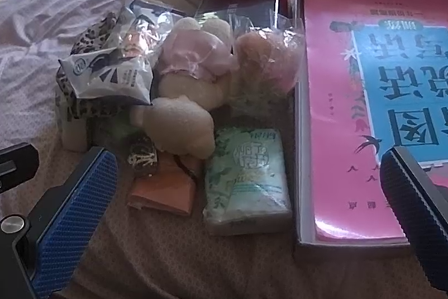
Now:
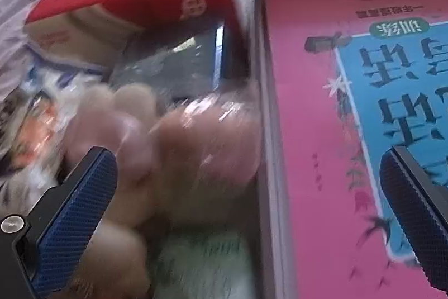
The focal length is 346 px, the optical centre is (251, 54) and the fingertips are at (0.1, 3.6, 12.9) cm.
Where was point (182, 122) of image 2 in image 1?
[259, 36]
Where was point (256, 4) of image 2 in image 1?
out of view
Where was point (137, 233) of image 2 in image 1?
[210, 114]
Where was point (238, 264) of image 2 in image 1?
[274, 146]
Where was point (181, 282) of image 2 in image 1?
[233, 153]
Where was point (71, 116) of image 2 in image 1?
[167, 33]
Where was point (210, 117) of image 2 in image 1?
[276, 37]
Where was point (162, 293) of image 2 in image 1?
[217, 161]
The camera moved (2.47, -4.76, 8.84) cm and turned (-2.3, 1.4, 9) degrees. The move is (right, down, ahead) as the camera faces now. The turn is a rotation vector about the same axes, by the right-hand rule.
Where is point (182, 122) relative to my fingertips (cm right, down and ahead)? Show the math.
In image 1: (259, 36)
Lens distortion: small
With the camera's turn undone = (259, 36) rotated by (2.3, -1.4, -9) degrees = (247, 22)
Shift in y = 22 − 122 = -100 px
Pixels from centre = 22 − 54 = -32 px
Depth = (focal length × move down − pixels from centre × move ahead) / shift = (346 × (-4.76) − (-32) × 8.84) / (-100) = (-1646.96 − (-282.88)) / (-100) = -1364.08 / (-100) = 13.6 cm
Right of the camera = (x − centre x) × depth / focal length = (182 − 251) × 13.6 / 346 = -2.7 cm
Down from the camera = (y − centre y) × depth / focal length = (122 − 54) × 13.6 / 346 = 2.7 cm
Offset = (right, down, depth) − fingertips = (-2.7, 2.7, 13.6) − (0.1, 3.6, 12.9) = (-2.8, -0.9, 0.7) cm
Would the fingertips close on that exact spot? maybe
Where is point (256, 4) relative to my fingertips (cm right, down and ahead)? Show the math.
In image 1: out of view, so can't triangulate
Estimated depth ≈ 26.7 cm
Right of the camera = (x − centre x) × depth / focal length = (256 − 251) × 26.7 / 346 = 0.4 cm
Down from the camera = (y − centre y) × depth / focal length = (4 − 54) × 26.7 / 346 = -3.9 cm
Offset = (right, down, depth) − fingertips = (0.4, -3.9, 26.7) − (0.1, 3.6, 12.9) = (0.3, -7.5, 13.8) cm
Would the fingertips close on that exact spot? no
